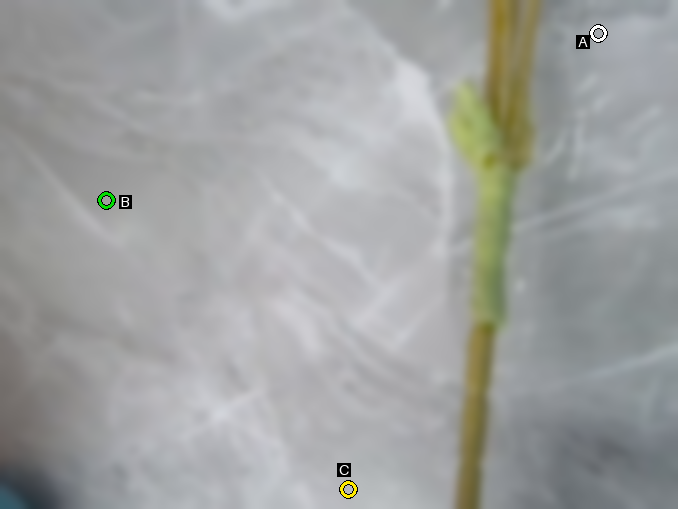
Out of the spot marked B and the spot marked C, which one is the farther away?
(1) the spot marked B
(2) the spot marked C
1

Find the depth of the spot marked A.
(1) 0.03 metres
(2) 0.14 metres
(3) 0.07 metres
2

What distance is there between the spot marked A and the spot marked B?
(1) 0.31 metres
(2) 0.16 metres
2

